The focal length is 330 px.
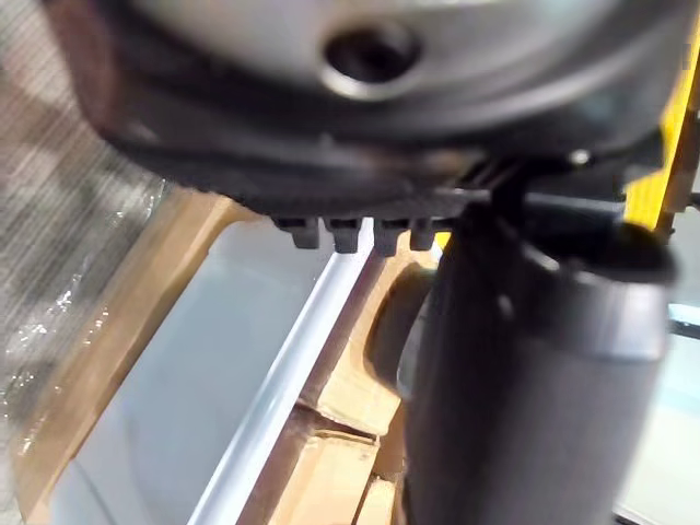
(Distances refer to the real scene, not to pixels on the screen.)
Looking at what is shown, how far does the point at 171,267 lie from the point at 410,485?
0.551 metres

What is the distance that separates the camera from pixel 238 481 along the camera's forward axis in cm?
27.4

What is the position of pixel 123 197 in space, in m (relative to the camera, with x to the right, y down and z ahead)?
(-0.456, -0.156, 0.615)

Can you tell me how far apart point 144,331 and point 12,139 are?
0.358 meters

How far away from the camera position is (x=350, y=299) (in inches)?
12.64

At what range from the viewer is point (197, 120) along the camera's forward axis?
0.046m

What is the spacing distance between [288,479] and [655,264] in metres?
0.331

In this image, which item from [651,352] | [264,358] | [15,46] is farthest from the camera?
[15,46]

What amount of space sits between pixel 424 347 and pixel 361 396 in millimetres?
298

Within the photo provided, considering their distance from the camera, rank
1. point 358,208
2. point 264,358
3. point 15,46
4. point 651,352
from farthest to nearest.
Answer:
point 15,46 → point 264,358 → point 358,208 → point 651,352

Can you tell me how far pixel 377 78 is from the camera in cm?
4.3

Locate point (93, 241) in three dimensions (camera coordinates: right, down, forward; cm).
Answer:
(-49.7, -7.2, 59.7)

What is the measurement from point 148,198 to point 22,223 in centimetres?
18.6

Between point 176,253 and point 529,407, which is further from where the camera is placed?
point 176,253

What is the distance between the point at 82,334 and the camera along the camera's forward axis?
1.948 ft

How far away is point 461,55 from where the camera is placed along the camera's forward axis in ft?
0.130

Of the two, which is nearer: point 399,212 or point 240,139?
point 240,139

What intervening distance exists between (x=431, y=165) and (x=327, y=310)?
0.255 m

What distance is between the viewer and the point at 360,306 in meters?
0.328

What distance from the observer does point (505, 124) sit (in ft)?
0.143

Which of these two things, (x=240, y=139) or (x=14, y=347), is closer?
(x=240, y=139)

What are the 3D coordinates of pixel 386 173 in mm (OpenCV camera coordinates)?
(3, -17, 51)

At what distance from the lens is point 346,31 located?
38mm
